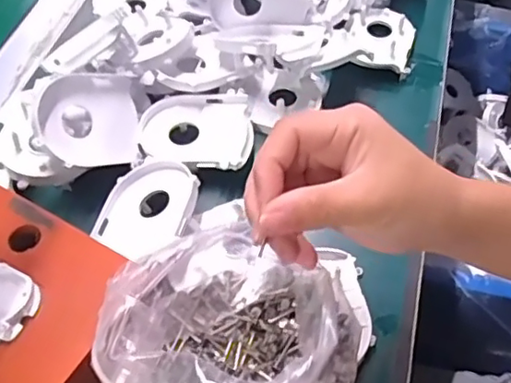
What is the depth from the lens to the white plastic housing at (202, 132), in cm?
45.4
